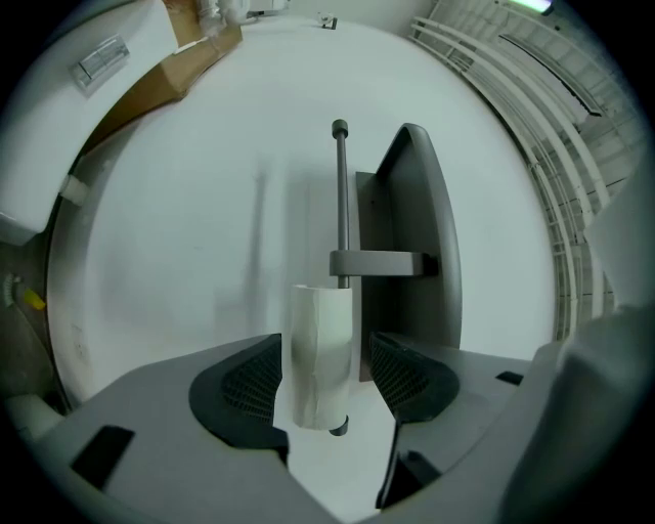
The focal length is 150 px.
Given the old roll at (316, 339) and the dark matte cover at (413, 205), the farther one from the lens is the dark matte cover.
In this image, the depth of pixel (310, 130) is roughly 0.212 m.
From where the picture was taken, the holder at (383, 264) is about 0.102 m away.
